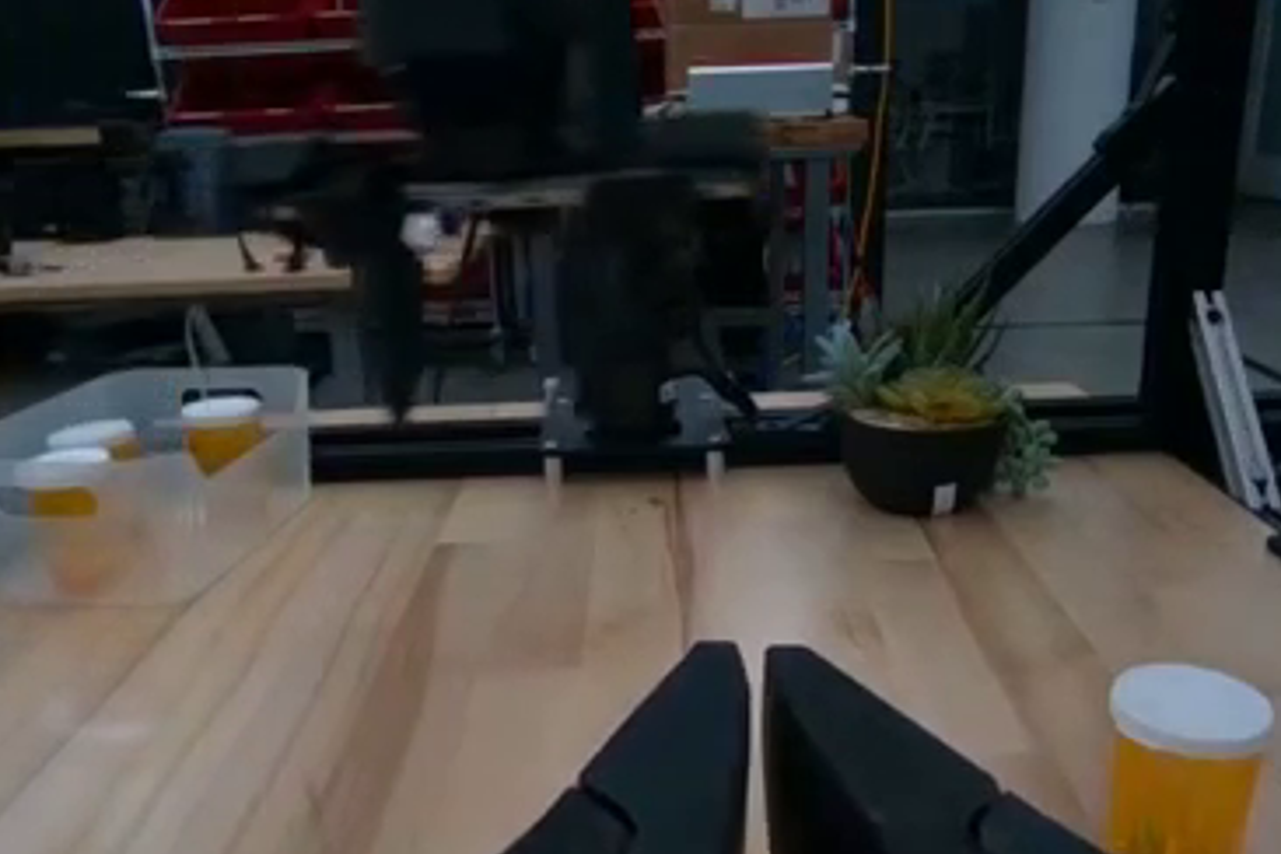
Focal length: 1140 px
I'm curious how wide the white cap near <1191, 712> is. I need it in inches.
1.8 inches
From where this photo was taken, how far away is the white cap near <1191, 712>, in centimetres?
33.7 centimetres
